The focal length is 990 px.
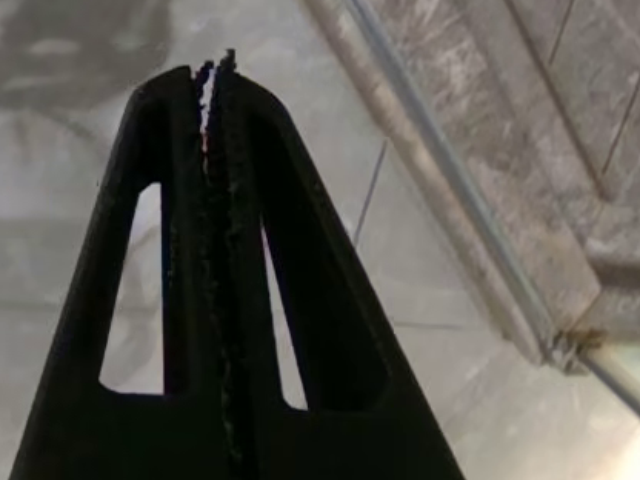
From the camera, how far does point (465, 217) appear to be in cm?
79.5

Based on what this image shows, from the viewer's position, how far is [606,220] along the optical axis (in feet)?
2.83

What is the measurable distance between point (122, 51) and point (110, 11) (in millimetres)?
30

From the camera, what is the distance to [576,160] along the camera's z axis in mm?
821

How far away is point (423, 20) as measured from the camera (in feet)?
2.30

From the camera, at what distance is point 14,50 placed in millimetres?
627

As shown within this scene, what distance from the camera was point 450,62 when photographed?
0.72 meters

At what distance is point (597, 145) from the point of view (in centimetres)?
82.5

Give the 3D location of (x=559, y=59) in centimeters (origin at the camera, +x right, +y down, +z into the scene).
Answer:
(17.1, -13.5, 77.6)

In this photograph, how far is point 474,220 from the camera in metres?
0.80

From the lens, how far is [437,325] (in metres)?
0.88

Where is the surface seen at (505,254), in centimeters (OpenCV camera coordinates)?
(13.5, 0.9, 80.9)

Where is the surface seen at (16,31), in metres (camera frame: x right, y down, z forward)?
(-0.199, -0.137, 0.623)
